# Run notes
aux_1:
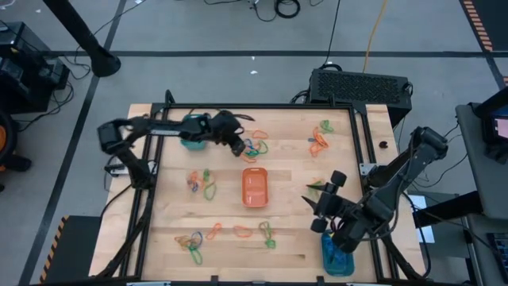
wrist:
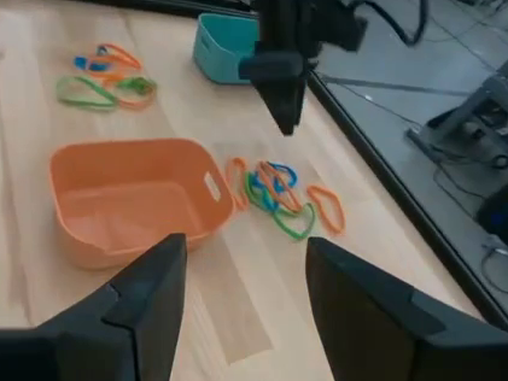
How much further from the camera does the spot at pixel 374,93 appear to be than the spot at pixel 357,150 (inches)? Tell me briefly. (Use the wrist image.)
91 inches behind.
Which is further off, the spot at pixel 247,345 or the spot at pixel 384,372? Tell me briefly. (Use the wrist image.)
Farther: the spot at pixel 247,345
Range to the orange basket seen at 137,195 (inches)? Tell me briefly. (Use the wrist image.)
Maybe 15 inches.
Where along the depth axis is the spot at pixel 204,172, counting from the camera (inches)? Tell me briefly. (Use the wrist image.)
Approximately 16 inches.
